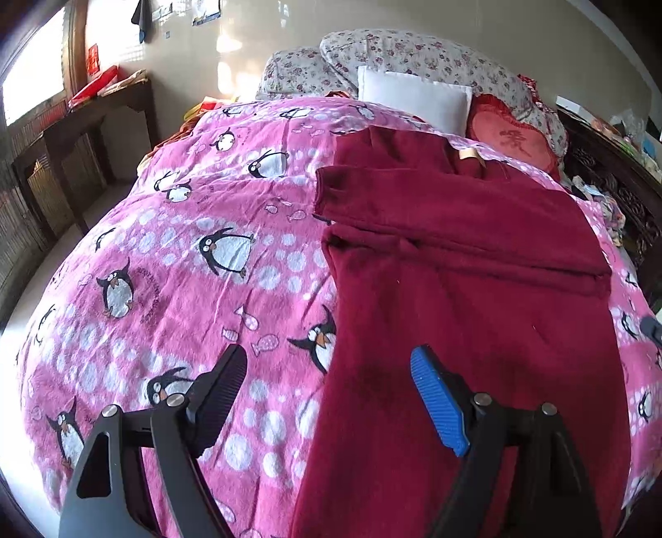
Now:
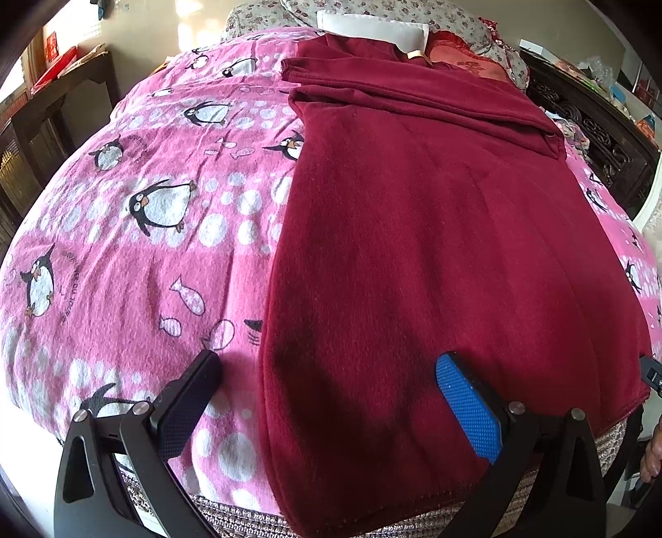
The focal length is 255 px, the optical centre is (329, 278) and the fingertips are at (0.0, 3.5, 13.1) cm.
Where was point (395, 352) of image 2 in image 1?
out of view
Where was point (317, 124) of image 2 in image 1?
[353, 309]
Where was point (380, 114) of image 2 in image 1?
[427, 278]
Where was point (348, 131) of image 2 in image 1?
[387, 321]
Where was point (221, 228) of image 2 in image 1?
[246, 454]
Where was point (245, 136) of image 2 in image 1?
[269, 306]
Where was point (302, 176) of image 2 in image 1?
[330, 401]
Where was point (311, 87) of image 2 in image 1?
[349, 230]
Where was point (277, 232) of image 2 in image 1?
[301, 469]
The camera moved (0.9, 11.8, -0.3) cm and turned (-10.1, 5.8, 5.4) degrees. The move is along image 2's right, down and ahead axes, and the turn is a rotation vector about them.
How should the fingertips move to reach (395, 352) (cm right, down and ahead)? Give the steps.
Match in image 1: out of view, so can't triangulate
Depth by eye ≈ 10.3 cm
Right of the camera ≈ 2.8 cm
Down from the camera ≈ 3.2 cm
Offset = (right, down, depth) − fingertips = (2.8, 3.2, 10.3) − (0.0, 3.5, 13.1) = (2.8, -0.3, -2.8) cm
If I closed now, would that point be between the fingertips? maybe
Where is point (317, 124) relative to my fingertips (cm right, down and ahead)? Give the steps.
Match in image 1: (353, 309)
Lens distortion: too large to triangulate
Depth by eye ≈ 18.3 cm
Right of the camera ≈ -0.9 cm
Down from the camera ≈ -12.7 cm
Offset = (right, down, depth) − fingertips = (-0.9, -12.7, 18.3) − (0.0, 3.5, 13.1) = (-0.9, -16.2, 5.2) cm
If I closed now, would that point be between the fingertips? no
